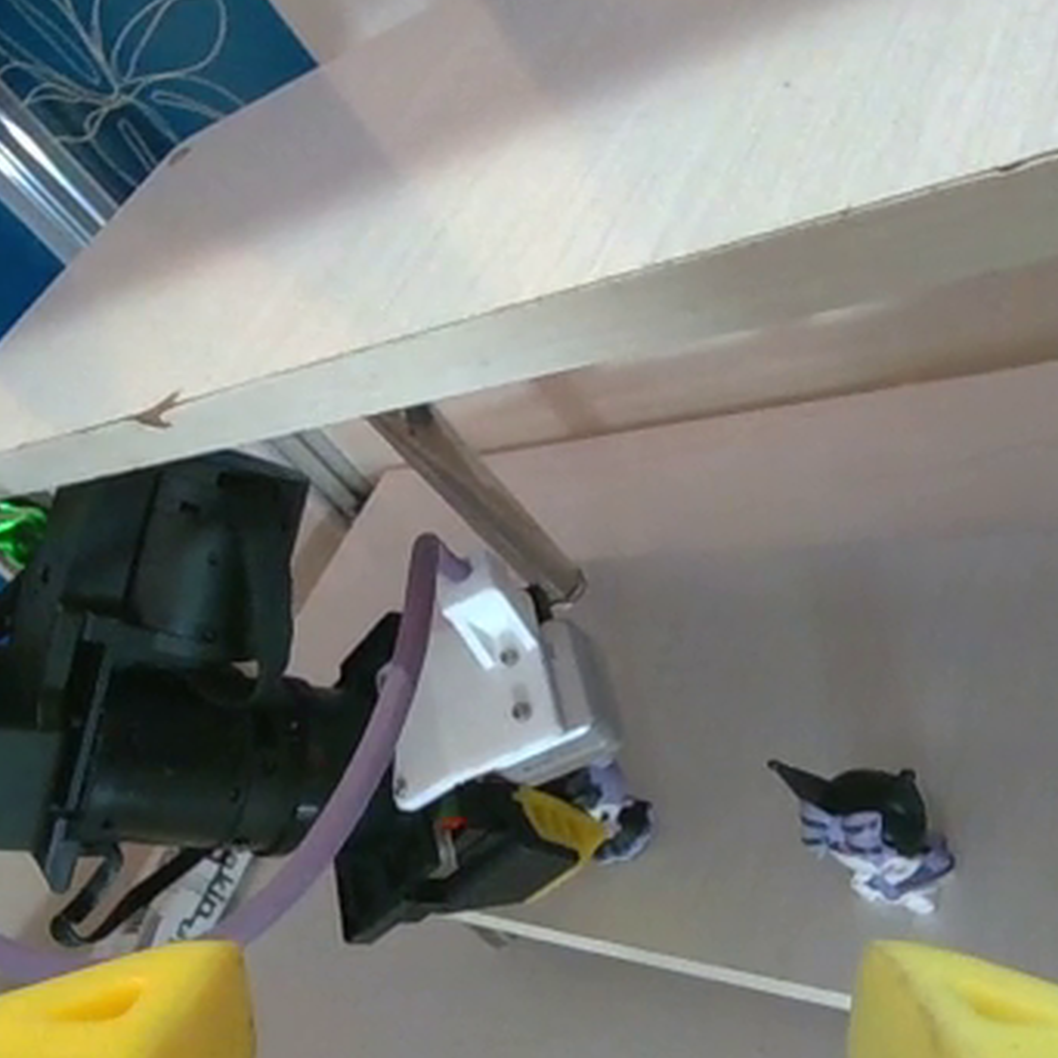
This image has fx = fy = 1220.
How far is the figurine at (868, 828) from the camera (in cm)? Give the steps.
Real span ≈ 3.5 cm
Edge pixels: (824, 849), (922, 804)
Span in pixels = √((922 − 824)² + (849 − 804)²) = 108 px
Distance = focal length × real span ÷ span in pixels = 1220 × 3.5 ÷ 108 = 39.5 cm
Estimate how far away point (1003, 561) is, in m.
0.485
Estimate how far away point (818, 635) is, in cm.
51.6
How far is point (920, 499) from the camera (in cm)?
62.6
